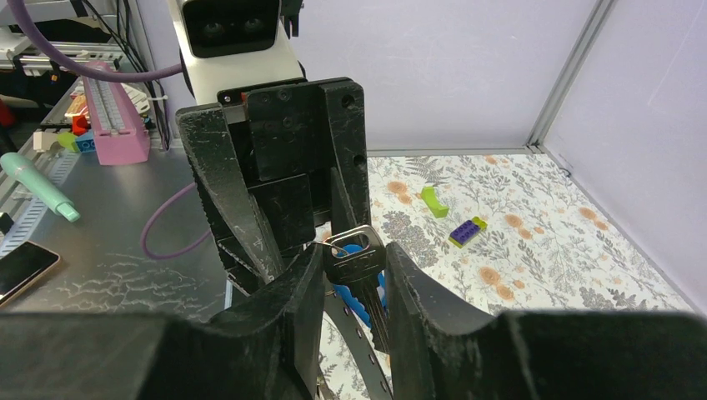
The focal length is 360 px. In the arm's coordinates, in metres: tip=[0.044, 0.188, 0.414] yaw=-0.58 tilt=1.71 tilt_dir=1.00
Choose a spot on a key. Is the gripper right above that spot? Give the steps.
Key: pixel (354, 268)
Where the gripper would land: (354, 254)
Gap right in the image ≈ 0.001 m
Gap up in the image ≈ -0.004 m
Image right, in the arm's axes = (cos(yaw), sin(yaw)) = (cos(-0.58), sin(-0.58)) = (0.836, -0.548)
Image up, in the arm's axes = (-sin(yaw), cos(yaw)) = (0.548, 0.836)
Move = gap right · image right + gap up · image up = 0.001 · (0.836, -0.548) + (-0.004) · (0.548, 0.836) = (-0.001, -0.004) m
Target = tip + move = (0.044, 0.188) + (-0.001, -0.004) = (0.043, 0.184) m
Length of the move = √((-0.001)² + (-0.004)²) = 0.004 m
Lined up (within 0.02 m)? 0.004 < 0.02, so yes
